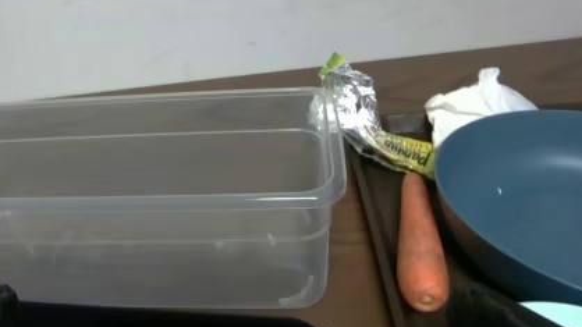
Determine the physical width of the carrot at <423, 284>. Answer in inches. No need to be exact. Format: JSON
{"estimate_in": 1}
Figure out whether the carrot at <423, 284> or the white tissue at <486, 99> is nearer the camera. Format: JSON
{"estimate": "carrot"}
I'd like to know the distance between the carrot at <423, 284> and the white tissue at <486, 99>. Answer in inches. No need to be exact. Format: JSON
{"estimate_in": 10}
